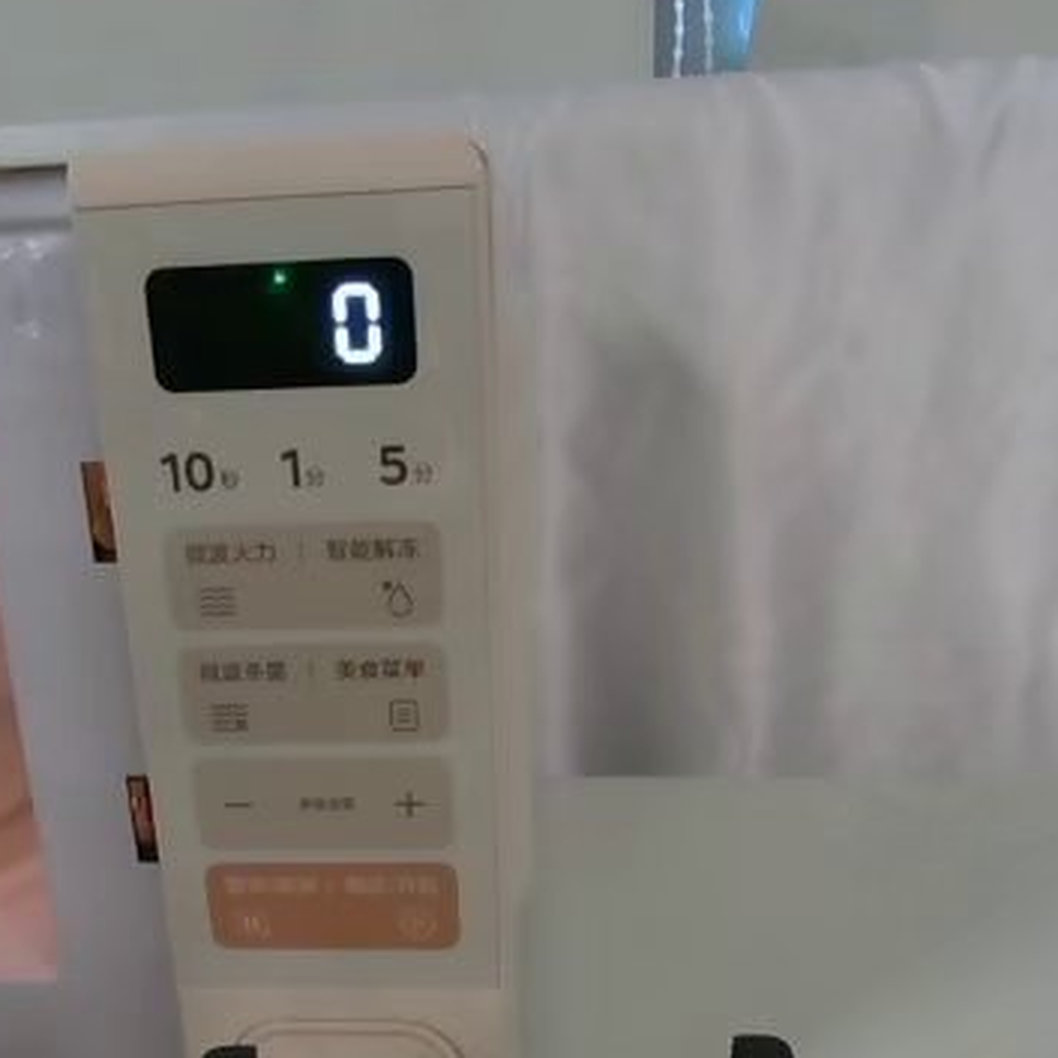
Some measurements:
A straight line from the black display at pixel x=283, y=328 to the control panel at pixel x=301, y=600 would be 6cm long.
The black display appears at a camera distance of 23cm.
Judging from the image, the black display is about 5cm long.
Looking through the camera, the control panel is about 25cm away.
